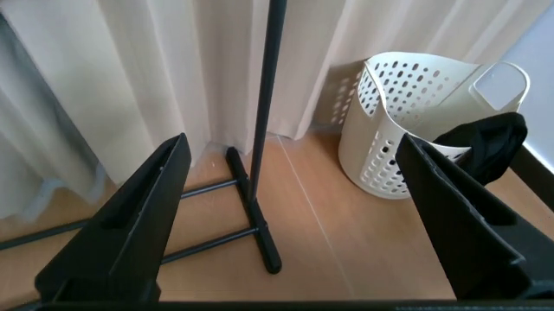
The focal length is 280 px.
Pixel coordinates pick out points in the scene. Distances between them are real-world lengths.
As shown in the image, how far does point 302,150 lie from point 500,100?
796 mm

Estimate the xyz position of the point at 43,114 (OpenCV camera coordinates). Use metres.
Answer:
(-0.456, -0.082, 0.556)

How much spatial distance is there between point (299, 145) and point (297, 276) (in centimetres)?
45.1

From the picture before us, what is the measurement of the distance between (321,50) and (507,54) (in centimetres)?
80.8

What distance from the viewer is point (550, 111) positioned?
942 mm

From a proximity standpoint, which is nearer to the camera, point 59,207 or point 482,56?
point 59,207

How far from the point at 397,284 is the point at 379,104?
0.495 meters

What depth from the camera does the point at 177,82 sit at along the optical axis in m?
0.622

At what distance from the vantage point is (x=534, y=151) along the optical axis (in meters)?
1.002

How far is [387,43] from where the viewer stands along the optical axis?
807 mm

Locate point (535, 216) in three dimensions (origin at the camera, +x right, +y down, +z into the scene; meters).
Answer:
(0.900, 0.210, 0.958)

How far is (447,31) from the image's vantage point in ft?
2.735

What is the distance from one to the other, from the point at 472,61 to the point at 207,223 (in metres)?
1.052

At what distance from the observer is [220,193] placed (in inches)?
33.93

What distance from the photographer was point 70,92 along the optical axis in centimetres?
53.4

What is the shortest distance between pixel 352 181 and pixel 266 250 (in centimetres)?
37.6

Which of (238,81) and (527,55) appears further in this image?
(527,55)

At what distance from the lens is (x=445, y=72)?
884 mm

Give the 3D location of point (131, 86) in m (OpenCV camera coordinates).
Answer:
(-0.324, -0.157, 0.641)

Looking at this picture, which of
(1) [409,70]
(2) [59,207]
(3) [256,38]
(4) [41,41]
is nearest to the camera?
(4) [41,41]

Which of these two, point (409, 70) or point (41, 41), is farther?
point (409, 70)

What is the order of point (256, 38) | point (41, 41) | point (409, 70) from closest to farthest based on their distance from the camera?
point (41, 41) → point (256, 38) → point (409, 70)

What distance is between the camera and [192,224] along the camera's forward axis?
2.602 feet
